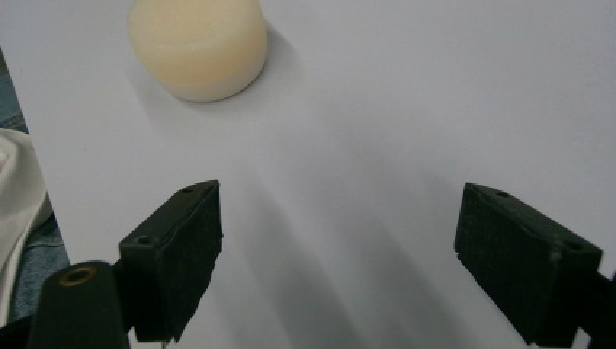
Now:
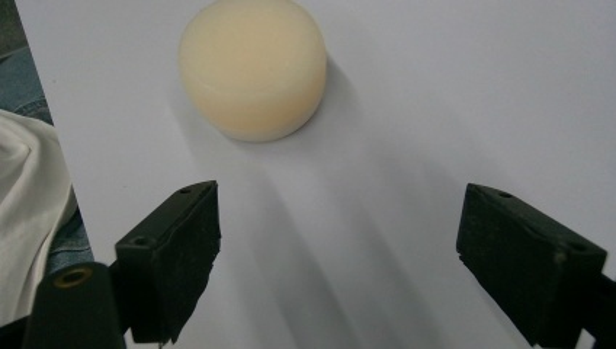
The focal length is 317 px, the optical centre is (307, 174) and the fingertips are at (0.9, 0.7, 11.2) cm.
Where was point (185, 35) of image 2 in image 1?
[134, 7]
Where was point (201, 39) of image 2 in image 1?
[148, 8]
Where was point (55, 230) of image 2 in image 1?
[30, 227]
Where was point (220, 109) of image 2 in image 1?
[166, 65]
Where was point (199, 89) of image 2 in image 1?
[146, 47]
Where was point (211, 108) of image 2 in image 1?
[159, 65]
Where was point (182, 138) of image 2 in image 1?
[142, 109]
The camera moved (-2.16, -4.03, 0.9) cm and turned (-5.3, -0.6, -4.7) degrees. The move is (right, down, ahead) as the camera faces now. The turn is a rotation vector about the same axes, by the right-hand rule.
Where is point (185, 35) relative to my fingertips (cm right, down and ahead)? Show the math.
Match in image 1: (134, 7)
Lens distortion: small
Without the rotation = (134, 7) rotated by (5.3, 0.6, 4.7) degrees = (145, -46)
Parallax in y = -46 - 35 = -81 px
Pixels from centre = -46 - 174 = -220 px
Depth = (focal length × move down - pixels from centre × move ahead) / parallax = (317 × (-4.03) - (-220) × 0.9) / (-81) = (-1277.51 - (-198)) / (-81) = -1079.51 / (-81) = 13.3 cm
Right of the camera = (x - centre x) × depth / focal length = (185 - 307) × 13.3 / 317 = -5.1 cm
Down from the camera = (y - centre y) × depth / focal length = (35 - 174) × 13.3 / 317 = -5.8 cm
From the fingertips = (right, down, depth) - fingertips = (-5.1, -5.8, 13.3) - (0.9, 0.7, 11.2) = (-6.0, -6.5, 2.1) cm
Would the fingertips close on that exact spot? no
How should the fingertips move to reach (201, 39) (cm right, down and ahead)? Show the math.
Match in image 1: (148, 8)
Lens distortion: small
Without the rotation = (148, 8) rotated by (5.3, 0.6, 4.7) degrees = (159, -44)
Parallax in y = -44 - 39 = -83 px
Pixels from centre = -44 - 174 = -218 px
Depth = (focal length × move down - pixels from centre × move ahead) / parallax = (317 × (-4.03) - (-218) × 0.9) / (-83) = (-1277.51 - (-196.2)) / (-83) = -1081.31 / (-83) = 13.0 cm
Right of the camera = (x - centre x) × depth / focal length = (201 - 307) × 13.0 / 317 = -4.3 cm
Down from the camera = (y - centre y) × depth / focal length = (39 - 174) × 13.0 / 317 = -5.5 cm
From the fingertips = (right, down, depth) - fingertips = (-4.3, -5.5, 13.0) - (0.9, 0.7, 11.2) = (-5.2, -6.2, 1.8) cm
Would the fingertips close on that exact spot? no
